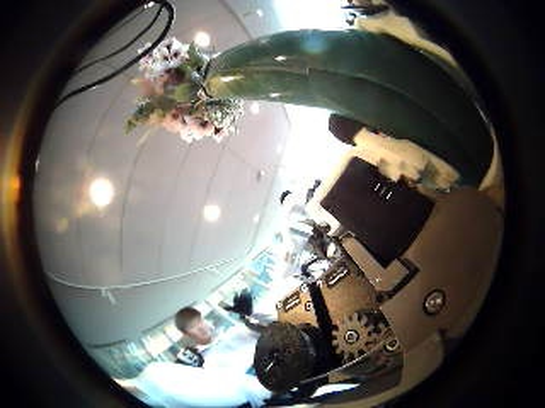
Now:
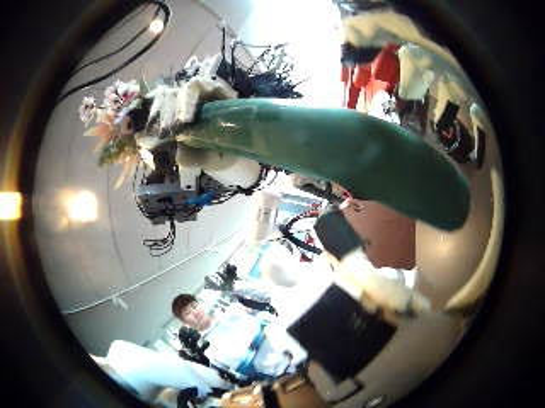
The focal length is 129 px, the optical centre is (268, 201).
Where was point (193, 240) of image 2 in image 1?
[195, 255]
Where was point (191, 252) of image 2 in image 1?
[191, 267]
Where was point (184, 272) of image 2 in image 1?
[180, 286]
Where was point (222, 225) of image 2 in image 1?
[226, 247]
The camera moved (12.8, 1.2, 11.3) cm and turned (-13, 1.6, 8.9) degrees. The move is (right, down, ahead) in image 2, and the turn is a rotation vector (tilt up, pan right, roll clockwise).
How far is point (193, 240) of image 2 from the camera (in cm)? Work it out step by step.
Match in image 1: (195, 255)
Lens distortion: too large to triangulate
Estimated depth ≈ 196.4 cm
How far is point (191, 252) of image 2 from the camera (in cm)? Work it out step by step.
Match in image 1: (191, 267)
Lens distortion: too large to triangulate
Estimated depth ≈ 194.7 cm
